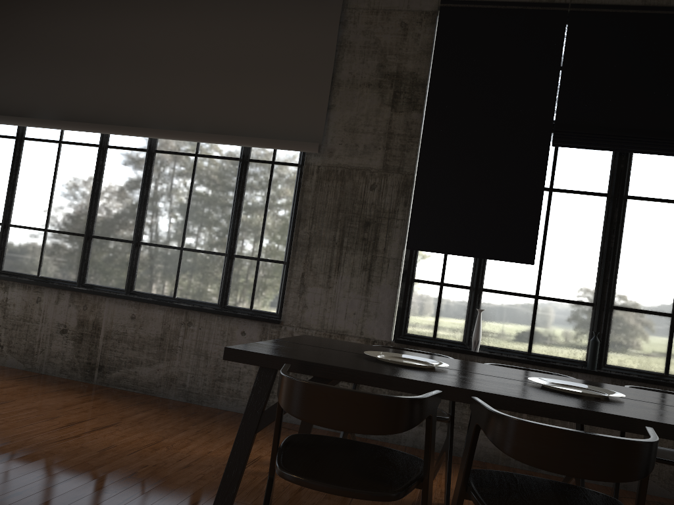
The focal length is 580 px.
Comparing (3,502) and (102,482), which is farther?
(102,482)

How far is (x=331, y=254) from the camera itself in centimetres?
588

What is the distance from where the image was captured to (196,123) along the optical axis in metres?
6.24

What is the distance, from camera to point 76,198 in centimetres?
666

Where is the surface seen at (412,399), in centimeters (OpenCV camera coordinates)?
(31, 52, 237)

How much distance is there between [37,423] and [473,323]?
3877mm

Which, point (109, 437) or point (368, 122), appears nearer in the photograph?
point (109, 437)

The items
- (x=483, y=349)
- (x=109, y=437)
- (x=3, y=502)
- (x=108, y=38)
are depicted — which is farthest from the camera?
(x=108, y=38)

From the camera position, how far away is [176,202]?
252 inches

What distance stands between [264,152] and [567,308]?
3439 mm

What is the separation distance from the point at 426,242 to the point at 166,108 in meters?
3.16

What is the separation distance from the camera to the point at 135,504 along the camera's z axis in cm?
335

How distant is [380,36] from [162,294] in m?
3.56

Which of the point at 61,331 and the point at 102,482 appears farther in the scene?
the point at 61,331

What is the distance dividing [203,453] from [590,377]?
11.3ft

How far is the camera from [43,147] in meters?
6.80

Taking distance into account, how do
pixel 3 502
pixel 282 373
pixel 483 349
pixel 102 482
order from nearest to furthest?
1. pixel 282 373
2. pixel 3 502
3. pixel 102 482
4. pixel 483 349

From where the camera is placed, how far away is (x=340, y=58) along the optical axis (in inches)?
236

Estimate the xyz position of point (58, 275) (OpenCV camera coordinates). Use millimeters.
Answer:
(-3178, 52, 6651)

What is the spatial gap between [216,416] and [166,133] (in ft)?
9.82

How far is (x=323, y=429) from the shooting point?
5.78 m

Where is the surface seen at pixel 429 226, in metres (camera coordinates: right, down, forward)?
(0.91, -0.44, 5.71)

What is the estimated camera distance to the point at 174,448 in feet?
14.7
